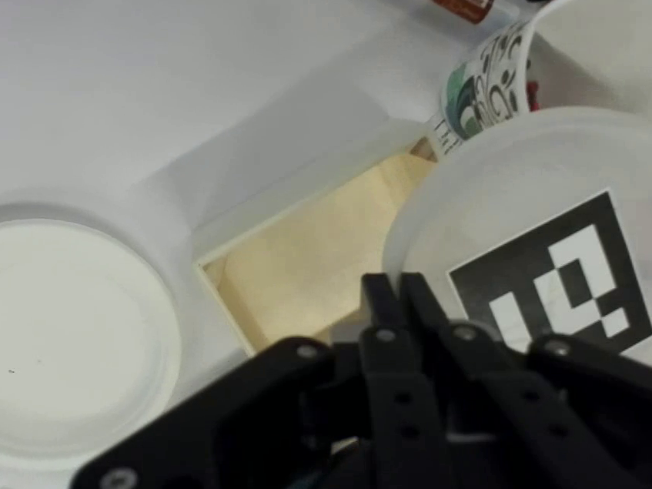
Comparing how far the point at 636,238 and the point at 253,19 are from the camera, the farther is the point at 253,19.
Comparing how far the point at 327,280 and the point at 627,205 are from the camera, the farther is the point at 327,280.
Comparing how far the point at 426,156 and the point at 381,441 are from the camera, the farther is the point at 426,156.
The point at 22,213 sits 29.9 cm from the camera.
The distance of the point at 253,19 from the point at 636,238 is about 21.2 cm.
